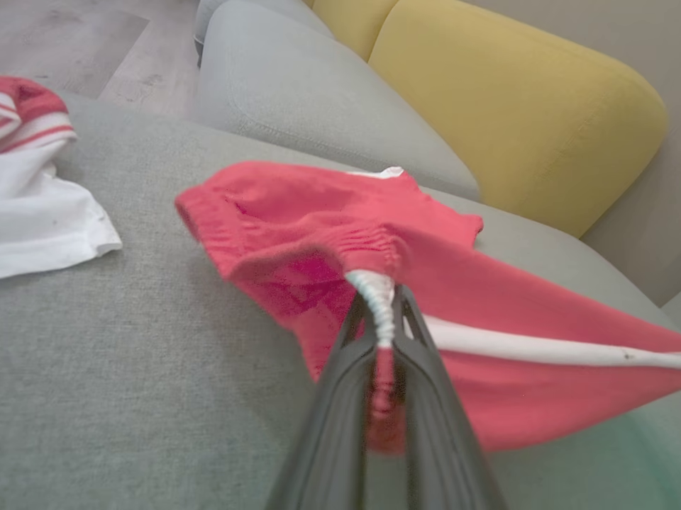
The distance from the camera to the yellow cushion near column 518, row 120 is 75.2 centimetres.
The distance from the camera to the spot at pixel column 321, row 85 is 72.7 centimetres.
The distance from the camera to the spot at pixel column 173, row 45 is 172.5 centimetres.
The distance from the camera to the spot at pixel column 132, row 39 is 159.8 centimetres.
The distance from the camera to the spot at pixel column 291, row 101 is 60.9 centimetres.
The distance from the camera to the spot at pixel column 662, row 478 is 22.8 centimetres.
